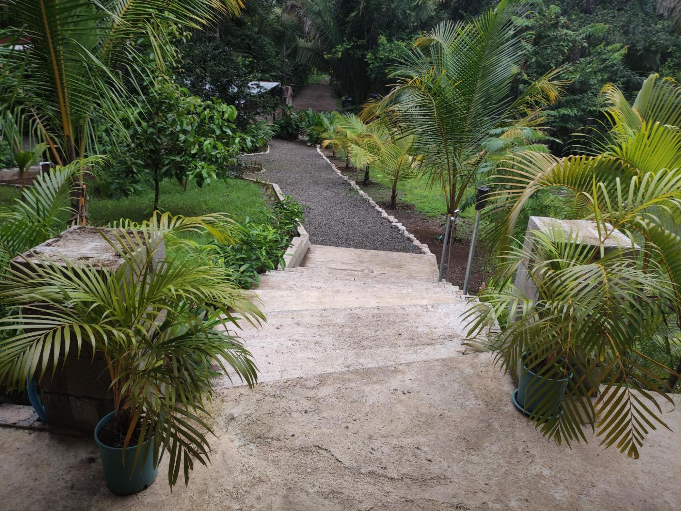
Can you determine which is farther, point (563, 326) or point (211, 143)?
point (211, 143)

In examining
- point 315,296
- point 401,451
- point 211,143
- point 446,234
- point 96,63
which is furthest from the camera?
point 211,143

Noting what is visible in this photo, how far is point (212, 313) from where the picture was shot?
6.89 ft

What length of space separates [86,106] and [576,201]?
3.68 metres

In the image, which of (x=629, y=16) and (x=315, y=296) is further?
(x=629, y=16)

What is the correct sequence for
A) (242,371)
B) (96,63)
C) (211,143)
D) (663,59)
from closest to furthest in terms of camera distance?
(242,371)
(96,63)
(211,143)
(663,59)

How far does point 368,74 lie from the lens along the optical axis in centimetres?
2056

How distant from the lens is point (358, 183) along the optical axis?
1245cm

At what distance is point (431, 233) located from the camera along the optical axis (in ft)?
29.7

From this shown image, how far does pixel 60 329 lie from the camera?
1834 millimetres

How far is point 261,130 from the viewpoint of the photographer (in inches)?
469

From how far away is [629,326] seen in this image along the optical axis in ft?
6.96

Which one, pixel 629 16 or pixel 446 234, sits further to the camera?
pixel 629 16

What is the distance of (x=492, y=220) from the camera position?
3822mm

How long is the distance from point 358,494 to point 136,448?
0.96m

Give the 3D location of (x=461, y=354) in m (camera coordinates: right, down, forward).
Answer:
(0.83, 0.68, 3.44)

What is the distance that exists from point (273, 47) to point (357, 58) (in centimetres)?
365

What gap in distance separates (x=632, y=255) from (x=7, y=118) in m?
4.01

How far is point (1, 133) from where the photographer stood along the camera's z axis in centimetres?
438

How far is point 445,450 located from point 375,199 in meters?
8.83

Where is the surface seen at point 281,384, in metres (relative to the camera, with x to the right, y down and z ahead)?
(-0.35, 0.75, 2.91)

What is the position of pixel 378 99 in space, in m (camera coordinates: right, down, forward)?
(1.47, -6.08, 19.61)

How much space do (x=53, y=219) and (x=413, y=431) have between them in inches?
98.8
